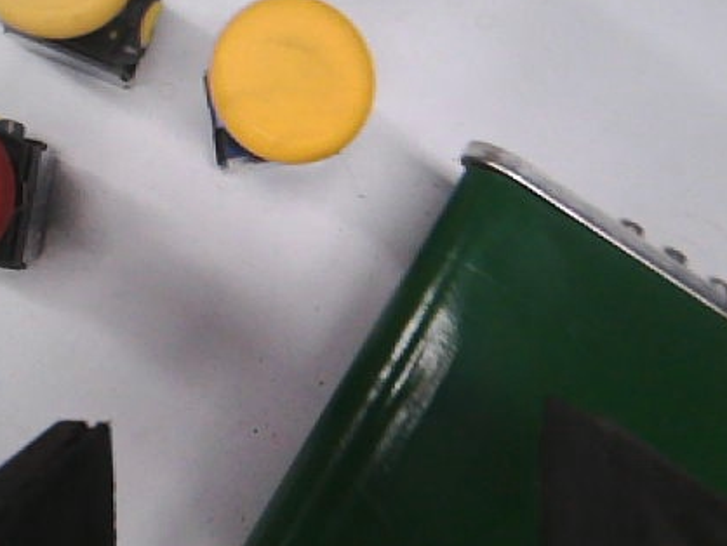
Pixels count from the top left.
How much is the width of the yellow button seen at (293,72)?
A: 1 centimeter
B: 2 centimeters
C: 4 centimeters
C
